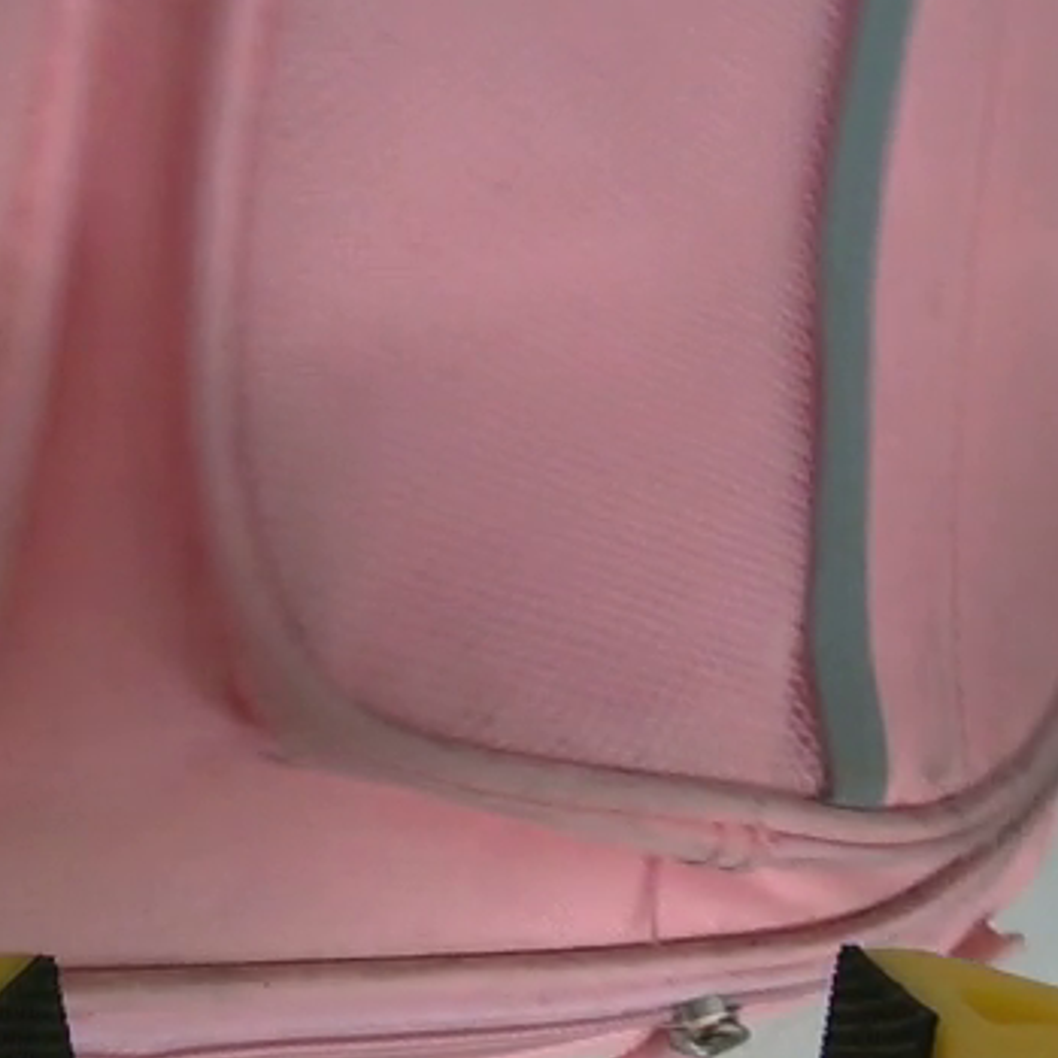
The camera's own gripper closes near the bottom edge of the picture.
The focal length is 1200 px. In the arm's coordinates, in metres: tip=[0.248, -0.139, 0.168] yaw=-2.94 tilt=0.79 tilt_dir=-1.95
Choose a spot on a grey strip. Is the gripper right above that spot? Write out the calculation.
Grey strip: pixel (853, 389)
Going straight down, the gripper lands at: (232, 943)
Gap right in the picture ≈ 0.082 m
Gap up in the picture ≈ 0.073 m
Picture right, in the arm's axes = (cos(yaw), sin(yaw)) = (cos(-2.94), sin(-2.94)) = (-0.980, -0.200)
Picture up, in the arm's axes = (-sin(yaw), cos(yaw)) = (0.200, -0.980)
Move = gap right * picture right + gap up * picture up = 0.082 * (-0.980, -0.200) + 0.073 * (0.200, -0.980) = (-0.066, -0.088) m
New position = tip + move = (0.248, -0.139) + (-0.066, -0.088) = (0.182, -0.227) m
Length of the move = sqrt((-0.066)^2 + (-0.088)^2) = 0.110 m
Lined up (within 0.02 m)? 0.110 >= 0.02, so no
